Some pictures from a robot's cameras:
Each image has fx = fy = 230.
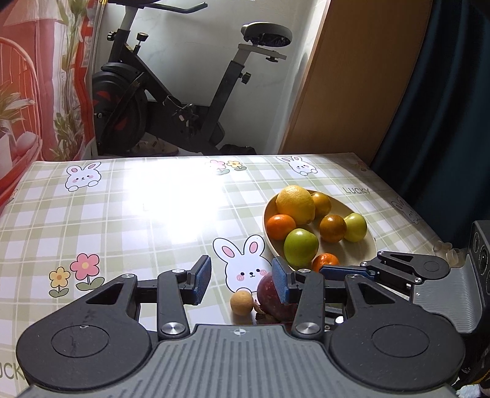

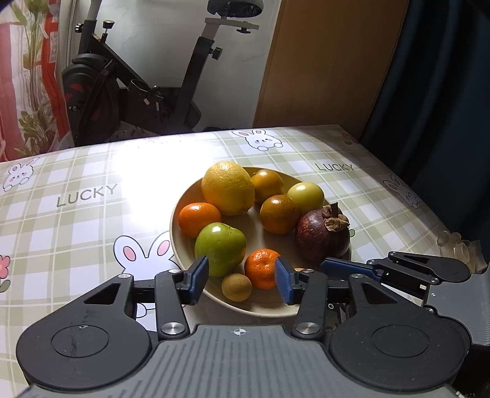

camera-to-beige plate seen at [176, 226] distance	215 mm
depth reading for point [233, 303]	183 mm
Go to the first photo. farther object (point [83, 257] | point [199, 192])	point [199, 192]
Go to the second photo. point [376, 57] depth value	411 mm
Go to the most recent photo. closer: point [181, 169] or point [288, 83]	point [181, 169]
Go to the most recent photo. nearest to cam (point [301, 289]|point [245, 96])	point [301, 289]
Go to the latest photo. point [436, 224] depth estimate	334 mm
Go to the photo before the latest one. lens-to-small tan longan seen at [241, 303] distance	220 mm
